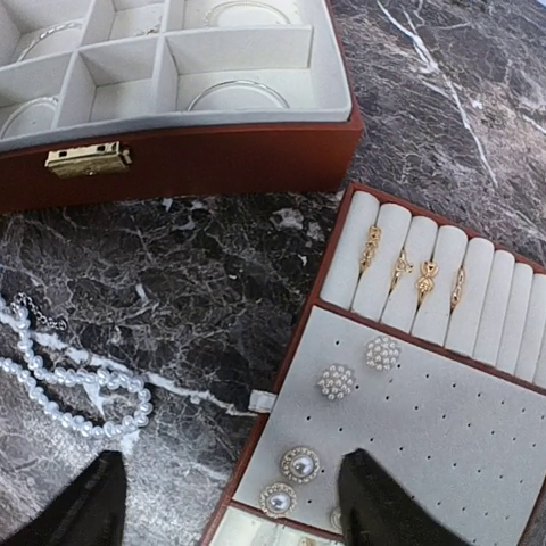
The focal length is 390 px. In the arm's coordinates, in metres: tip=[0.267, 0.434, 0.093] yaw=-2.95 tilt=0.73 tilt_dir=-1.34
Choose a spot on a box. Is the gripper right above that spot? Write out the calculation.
Box: pixel (79, 101)
Going straight down, the gripper lands at: (240, 434)
Offset right in the picture ≈ -0.089 m
Offset up in the picture ≈ 0.173 m
Picture right, in the arm's axes = (cos(yaw), sin(yaw)) = (cos(-2.95), sin(-2.95)) = (-0.982, -0.190)
Picture up, in the arm's axes = (-sin(yaw), cos(yaw)) = (0.190, -0.982)
Move = offset right × picture right + offset up × picture up = -0.089 × (-0.982, -0.190) + 0.173 × (0.190, -0.982) = (0.120, -0.153) m
New position = tip + move = (0.267, 0.434) + (0.120, -0.153) = (0.387, 0.281) m
Distance to move = √(0.120² + (-0.153)²) = 0.194 m
Lined up (within 0.02 m)? 0.194 ≥ 0.02, so no
